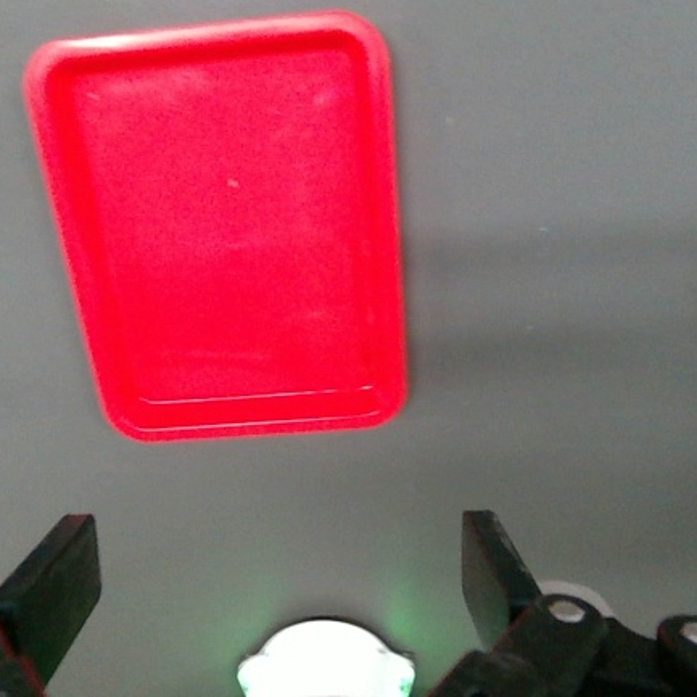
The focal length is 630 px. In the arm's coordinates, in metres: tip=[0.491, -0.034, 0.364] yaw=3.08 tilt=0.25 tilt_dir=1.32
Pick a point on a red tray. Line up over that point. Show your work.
Red tray: at (221, 222)
Spot straight below the gripper: (329, 243)
Offset right in the image ≈ -0.088 m
Offset up in the image ≈ 0.019 m
Image right, in the arm's axes = (cos(yaw), sin(yaw)) = (cos(3.08), sin(3.08)) = (-0.998, 0.062)
Image up, in the arm's axes = (-sin(yaw), cos(yaw)) = (-0.062, -0.998)
Move = offset right × image right + offset up × image up = -0.088 × (-0.998, 0.062) + 0.019 × (-0.062, -0.998) = (0.087, -0.024) m
Target = tip + move = (0.491, -0.034) + (0.087, -0.024) = (0.578, -0.058) m
Distance to move = √(0.087² + (-0.024)²) = 0.090 m
Lined up already (within 0.02 m)? 0.090 ≥ 0.02, so no
